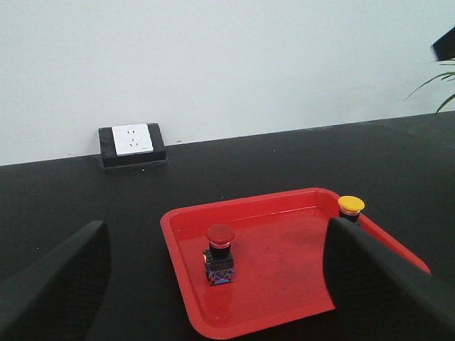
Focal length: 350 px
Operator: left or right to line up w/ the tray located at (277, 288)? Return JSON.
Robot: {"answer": "right"}
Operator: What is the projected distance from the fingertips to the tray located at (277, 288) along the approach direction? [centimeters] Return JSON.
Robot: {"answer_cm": 27.7}
